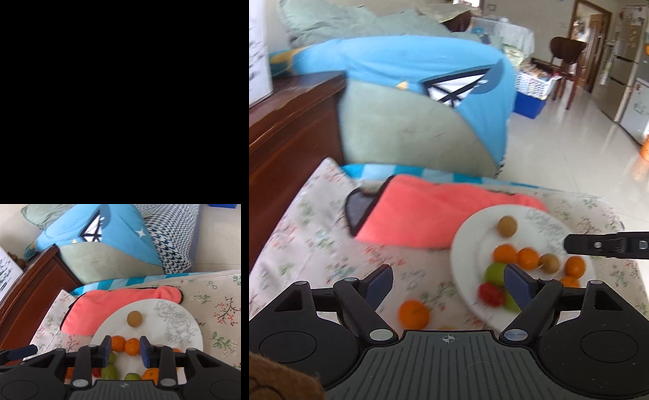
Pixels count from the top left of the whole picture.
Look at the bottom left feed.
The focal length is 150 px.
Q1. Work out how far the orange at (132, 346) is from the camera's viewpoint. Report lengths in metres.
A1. That's 0.225 metres.

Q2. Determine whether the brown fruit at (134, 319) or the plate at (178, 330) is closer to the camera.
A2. The plate is closer.

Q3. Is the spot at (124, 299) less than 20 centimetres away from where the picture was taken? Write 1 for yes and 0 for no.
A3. 0

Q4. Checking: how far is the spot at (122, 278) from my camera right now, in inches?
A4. Looks like 17.3 inches.

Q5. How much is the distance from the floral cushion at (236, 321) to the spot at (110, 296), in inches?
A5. The distance is about 10.5 inches.

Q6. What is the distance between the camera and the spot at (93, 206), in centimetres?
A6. 27.6 centimetres or so.

